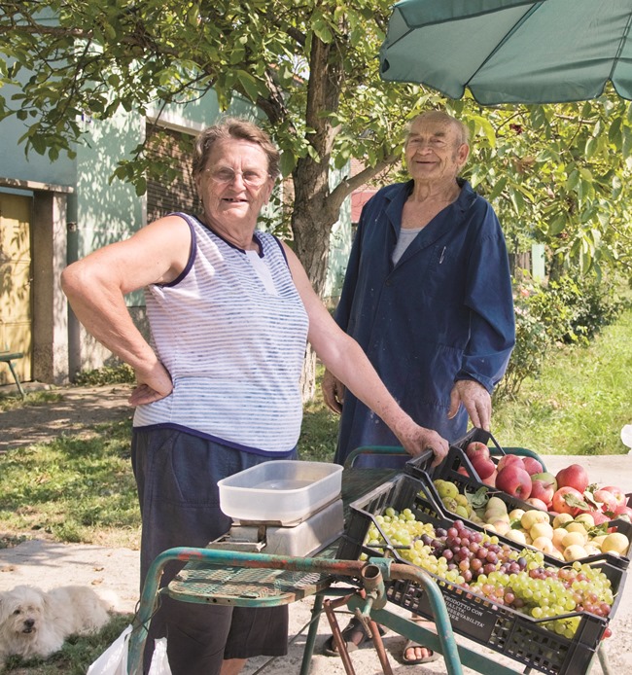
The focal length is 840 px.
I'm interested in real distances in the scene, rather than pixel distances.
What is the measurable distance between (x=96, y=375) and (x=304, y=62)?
4884 mm

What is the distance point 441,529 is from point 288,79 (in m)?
4.30

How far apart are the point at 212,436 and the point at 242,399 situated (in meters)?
0.13

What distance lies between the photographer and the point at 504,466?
2.53 metres

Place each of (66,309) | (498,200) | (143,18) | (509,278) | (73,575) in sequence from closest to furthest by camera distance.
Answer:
(509,278) → (73,575) → (143,18) → (498,200) → (66,309)

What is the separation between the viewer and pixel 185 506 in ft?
7.58

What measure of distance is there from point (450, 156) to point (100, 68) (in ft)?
12.6

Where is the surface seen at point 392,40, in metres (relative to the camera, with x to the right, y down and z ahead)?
(0.31, -1.22, 3.47)

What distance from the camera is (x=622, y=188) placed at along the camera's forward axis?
17.1ft

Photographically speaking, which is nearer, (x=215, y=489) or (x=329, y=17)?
(x=215, y=489)

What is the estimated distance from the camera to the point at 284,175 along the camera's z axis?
4.74 meters

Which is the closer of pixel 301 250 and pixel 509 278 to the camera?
pixel 509 278

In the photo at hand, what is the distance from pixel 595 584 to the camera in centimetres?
180

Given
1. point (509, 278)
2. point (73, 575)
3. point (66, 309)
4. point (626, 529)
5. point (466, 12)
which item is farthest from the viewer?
point (66, 309)

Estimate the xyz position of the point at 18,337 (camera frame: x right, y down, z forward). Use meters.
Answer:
(-3.60, -0.01, 10.19)

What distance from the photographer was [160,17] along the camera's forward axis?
6051 mm

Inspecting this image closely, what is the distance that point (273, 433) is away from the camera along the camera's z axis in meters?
2.38

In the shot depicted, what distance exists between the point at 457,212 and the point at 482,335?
1.67 feet

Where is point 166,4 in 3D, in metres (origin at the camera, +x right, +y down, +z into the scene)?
(-1.02, -2.27, 5.74)

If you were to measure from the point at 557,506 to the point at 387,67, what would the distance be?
2136mm

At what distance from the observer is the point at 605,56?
3836mm

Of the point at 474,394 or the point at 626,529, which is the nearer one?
the point at 626,529

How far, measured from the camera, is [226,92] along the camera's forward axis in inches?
208
